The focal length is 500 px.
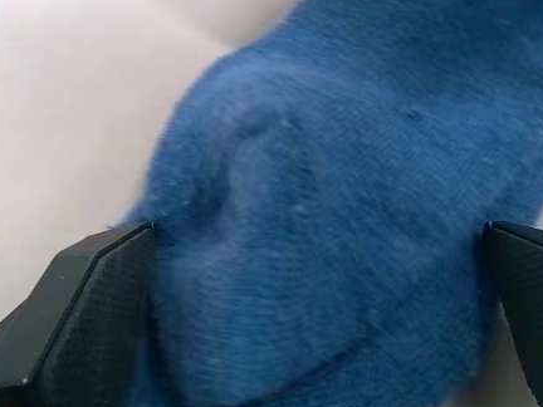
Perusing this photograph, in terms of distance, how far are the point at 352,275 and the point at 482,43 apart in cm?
7.3

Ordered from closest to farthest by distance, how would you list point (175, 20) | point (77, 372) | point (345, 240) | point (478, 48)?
1. point (77, 372)
2. point (345, 240)
3. point (478, 48)
4. point (175, 20)

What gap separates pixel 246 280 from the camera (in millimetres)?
80

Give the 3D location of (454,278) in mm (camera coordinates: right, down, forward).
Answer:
(33, 14, 90)

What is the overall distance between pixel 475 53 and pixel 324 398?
8.8cm

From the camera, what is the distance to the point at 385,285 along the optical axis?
84mm

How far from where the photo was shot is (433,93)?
112 millimetres

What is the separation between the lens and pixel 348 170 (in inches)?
3.62

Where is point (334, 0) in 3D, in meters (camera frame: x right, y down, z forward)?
(0.018, -0.056, 0.137)

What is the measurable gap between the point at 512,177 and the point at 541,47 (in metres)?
0.04

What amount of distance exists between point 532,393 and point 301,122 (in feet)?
0.21

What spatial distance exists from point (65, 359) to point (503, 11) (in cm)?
12.3

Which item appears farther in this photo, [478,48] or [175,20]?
[175,20]

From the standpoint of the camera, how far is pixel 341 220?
0.09 meters

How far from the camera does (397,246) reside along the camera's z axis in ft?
0.29

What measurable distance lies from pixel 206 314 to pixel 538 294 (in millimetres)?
54

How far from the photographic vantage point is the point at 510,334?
0.08m

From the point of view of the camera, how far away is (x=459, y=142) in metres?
0.10

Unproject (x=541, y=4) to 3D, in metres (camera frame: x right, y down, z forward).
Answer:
(0.066, -0.049, 0.120)

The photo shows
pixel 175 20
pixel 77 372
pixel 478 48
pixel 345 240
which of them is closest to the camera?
pixel 77 372

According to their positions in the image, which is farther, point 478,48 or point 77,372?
point 478,48

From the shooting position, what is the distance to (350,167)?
0.09 meters

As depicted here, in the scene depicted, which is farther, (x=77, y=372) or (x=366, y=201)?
(x=366, y=201)
